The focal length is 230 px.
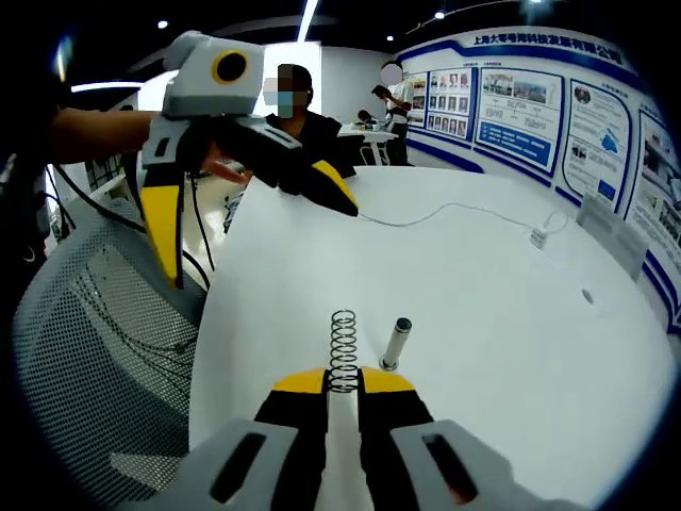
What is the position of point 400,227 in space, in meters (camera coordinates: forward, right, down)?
(0.367, 0.095, -0.061)

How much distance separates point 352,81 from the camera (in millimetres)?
3319

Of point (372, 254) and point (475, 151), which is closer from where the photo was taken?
point (372, 254)

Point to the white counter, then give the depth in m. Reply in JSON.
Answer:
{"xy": [479, 299], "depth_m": 0.236}

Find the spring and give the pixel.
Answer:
(341, 343)

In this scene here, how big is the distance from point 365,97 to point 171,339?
4.812 m

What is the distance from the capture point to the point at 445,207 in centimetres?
45.5

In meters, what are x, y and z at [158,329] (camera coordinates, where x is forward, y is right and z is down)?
(0.168, -0.197, 0.070)

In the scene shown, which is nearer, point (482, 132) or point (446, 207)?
point (446, 207)

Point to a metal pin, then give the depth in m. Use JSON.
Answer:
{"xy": [396, 343], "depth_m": 0.151}

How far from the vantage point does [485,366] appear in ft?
0.547

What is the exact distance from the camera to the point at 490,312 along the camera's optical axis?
8.67 inches

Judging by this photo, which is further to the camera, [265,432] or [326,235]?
[326,235]

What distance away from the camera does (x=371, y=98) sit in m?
3.582

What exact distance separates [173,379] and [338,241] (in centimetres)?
28.4

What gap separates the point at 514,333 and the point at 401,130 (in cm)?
251.9

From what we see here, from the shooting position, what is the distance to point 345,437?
0.418 feet

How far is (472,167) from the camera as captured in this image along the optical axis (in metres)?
2.374

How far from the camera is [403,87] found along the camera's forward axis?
193.7 cm

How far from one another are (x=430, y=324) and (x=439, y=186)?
0.491 metres
